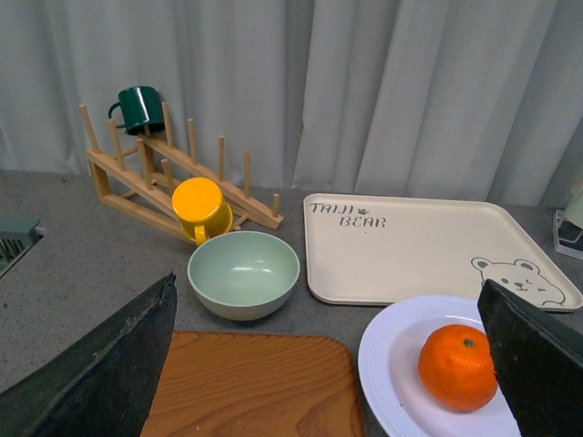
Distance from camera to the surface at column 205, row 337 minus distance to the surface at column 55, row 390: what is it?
The surface at column 205, row 337 sits deeper in the scene than the surface at column 55, row 390, by 0.350 metres.

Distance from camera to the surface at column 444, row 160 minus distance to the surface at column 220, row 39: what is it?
The surface at column 444, row 160 sits deeper in the scene than the surface at column 220, row 39, by 0.095 metres.

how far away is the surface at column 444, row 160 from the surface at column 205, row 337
The distance separating the surface at column 205, row 337 and the surface at column 444, row 160 is roughly 0.540 metres.

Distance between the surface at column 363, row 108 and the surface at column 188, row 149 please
A straight line from the surface at column 363, row 108 to the surface at column 188, row 149 would be 0.335 metres long.

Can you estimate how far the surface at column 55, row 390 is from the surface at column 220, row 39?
In the real scene, the surface at column 220, row 39 and the surface at column 55, row 390 are separated by 0.632 metres, point to point.

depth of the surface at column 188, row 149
The depth of the surface at column 188, row 149 is 0.695 metres.

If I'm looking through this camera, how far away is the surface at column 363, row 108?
Relative to the camera, the surface at column 363, row 108 sits at a depth of 0.651 metres.

